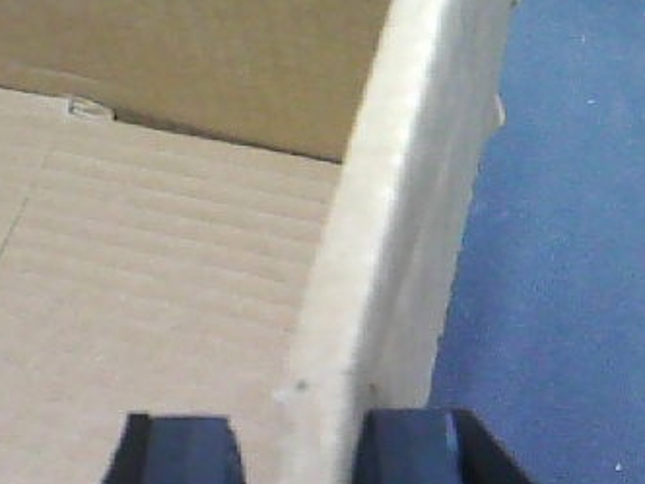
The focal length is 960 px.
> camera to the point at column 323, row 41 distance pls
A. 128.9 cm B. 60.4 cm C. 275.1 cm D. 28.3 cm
D
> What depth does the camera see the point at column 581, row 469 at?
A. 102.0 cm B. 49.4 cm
B
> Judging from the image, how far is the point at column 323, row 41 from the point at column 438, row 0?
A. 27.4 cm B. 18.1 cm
B
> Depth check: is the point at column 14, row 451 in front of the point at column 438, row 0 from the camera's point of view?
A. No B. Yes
A
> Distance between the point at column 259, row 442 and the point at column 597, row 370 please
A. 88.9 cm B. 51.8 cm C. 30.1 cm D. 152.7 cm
C
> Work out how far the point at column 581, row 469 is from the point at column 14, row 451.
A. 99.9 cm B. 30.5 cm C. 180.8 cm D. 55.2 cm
B
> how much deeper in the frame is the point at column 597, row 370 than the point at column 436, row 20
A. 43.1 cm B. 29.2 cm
A
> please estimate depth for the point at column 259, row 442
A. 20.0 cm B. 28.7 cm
B
